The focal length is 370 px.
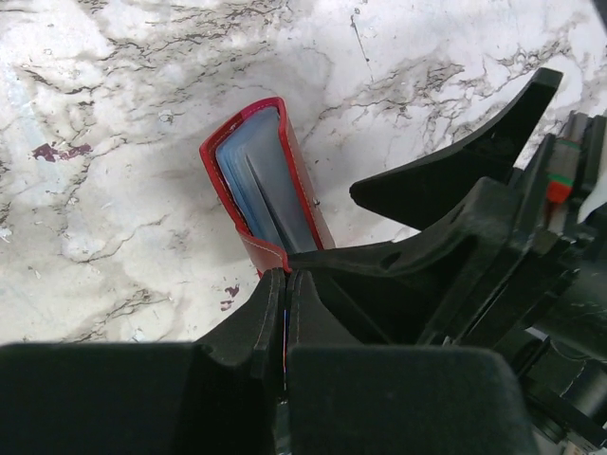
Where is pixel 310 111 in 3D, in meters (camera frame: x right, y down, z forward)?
(0.003, -0.079, 0.244)

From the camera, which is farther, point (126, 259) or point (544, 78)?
point (126, 259)

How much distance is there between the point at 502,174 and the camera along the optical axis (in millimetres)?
182

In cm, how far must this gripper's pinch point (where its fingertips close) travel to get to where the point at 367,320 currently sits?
4.1

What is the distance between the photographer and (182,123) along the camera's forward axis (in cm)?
21.0

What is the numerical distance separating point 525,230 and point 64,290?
0.744 ft

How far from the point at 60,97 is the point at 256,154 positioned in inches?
3.95

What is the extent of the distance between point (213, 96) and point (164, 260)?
10.3 centimetres

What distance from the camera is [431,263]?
0.113 m

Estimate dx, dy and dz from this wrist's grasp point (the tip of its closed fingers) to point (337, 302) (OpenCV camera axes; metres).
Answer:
(0.021, 0.014, 0.022)

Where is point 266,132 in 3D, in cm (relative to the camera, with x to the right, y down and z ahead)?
(-2.0, -5.0, 18.6)

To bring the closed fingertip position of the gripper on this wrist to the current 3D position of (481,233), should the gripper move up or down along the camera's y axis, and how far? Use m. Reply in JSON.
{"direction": "up", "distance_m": 0.018}

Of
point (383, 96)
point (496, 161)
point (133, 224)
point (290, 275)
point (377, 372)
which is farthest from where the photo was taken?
point (383, 96)

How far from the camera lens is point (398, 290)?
142 millimetres

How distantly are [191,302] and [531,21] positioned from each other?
358mm

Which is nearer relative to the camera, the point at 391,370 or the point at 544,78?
the point at 391,370

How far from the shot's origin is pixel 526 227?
9.3cm

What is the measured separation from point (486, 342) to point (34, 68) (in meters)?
0.233

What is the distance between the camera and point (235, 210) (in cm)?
18.0

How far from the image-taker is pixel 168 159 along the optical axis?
0.696 feet

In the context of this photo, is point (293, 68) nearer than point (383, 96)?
Yes

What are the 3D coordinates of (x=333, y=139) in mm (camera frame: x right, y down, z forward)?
(18, -64, 259)

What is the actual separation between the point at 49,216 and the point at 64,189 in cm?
1.7

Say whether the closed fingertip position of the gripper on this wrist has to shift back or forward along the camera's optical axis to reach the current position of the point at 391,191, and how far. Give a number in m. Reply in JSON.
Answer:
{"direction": "forward", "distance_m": 0.071}

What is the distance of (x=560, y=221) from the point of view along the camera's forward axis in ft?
0.342

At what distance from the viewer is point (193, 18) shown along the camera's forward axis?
195mm

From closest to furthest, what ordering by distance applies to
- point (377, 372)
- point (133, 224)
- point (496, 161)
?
point (377, 372) → point (496, 161) → point (133, 224)
